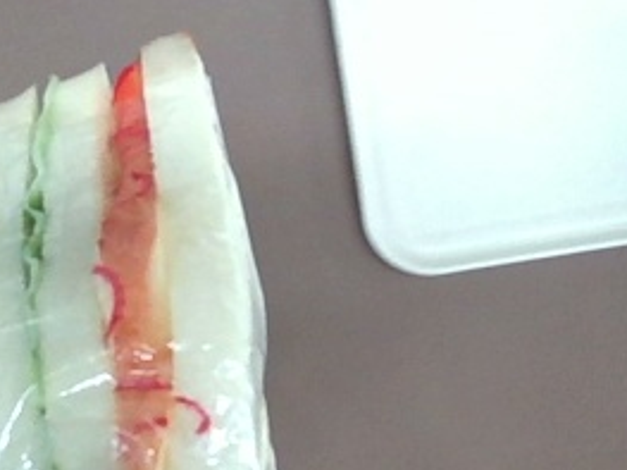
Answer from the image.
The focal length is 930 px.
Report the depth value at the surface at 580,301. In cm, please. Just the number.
48.7
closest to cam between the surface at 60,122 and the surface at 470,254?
surface at 60,122
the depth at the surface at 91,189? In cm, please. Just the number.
15.9
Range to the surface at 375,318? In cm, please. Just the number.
48.6
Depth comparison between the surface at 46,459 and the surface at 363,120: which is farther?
surface at 363,120
